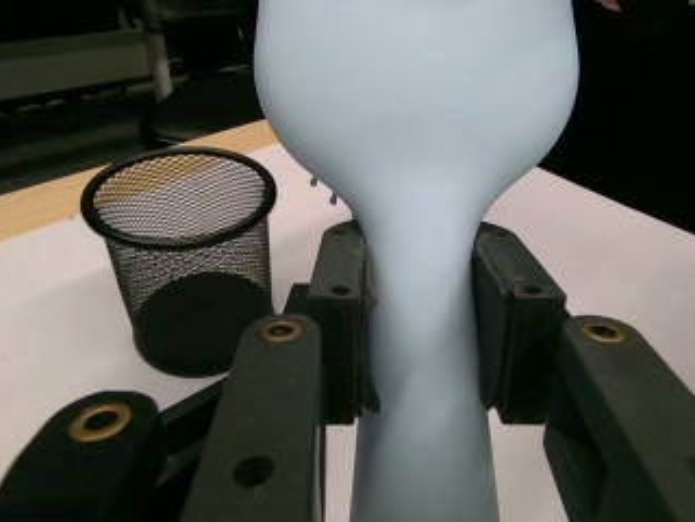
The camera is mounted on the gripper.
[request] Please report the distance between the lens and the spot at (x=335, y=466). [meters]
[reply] about 0.236m
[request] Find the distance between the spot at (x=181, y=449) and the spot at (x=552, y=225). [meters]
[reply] about 0.413m
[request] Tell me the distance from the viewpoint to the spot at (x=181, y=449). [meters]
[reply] about 0.069m
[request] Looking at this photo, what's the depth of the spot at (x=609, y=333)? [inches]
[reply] about 2.8in
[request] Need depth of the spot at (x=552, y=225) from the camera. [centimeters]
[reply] about 41.9cm
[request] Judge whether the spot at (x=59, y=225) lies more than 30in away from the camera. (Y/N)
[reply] N
